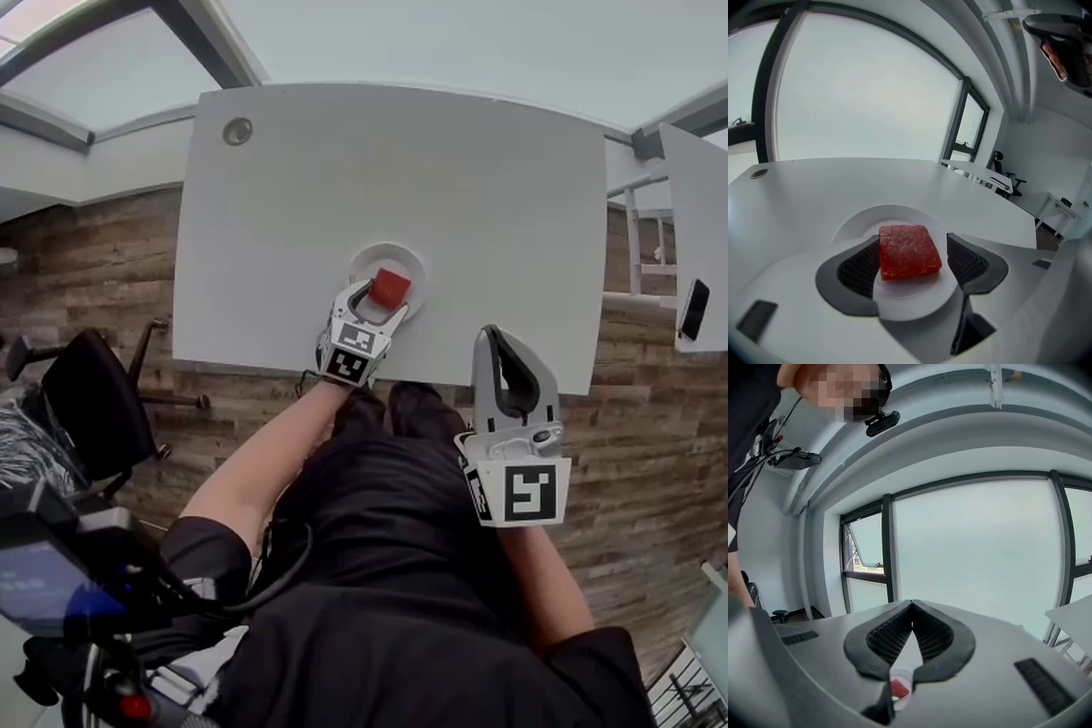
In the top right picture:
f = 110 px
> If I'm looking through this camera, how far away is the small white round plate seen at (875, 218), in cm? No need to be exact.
Roughly 21 cm from the viewpoint.
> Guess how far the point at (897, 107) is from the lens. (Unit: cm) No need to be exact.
About 76 cm.
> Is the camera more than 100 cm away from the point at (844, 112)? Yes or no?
No.
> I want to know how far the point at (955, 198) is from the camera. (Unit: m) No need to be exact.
0.33 m or so.
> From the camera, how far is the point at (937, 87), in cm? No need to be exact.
84 cm, roughly.
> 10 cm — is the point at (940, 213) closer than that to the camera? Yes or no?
No.
